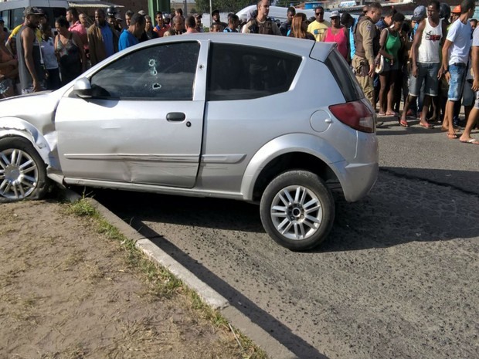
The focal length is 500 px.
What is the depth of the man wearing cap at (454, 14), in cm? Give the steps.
Opposite edges: (460, 5), (450, 23)
Real size ≈ 41.6 cm
Size in the image = sqrt((460 - 450)^2 + (23 - 5)^2) = 21 px
Distance from the camera = focal length * real size / size in the image = 500 * 41.6 / 21 = 990.5 cm
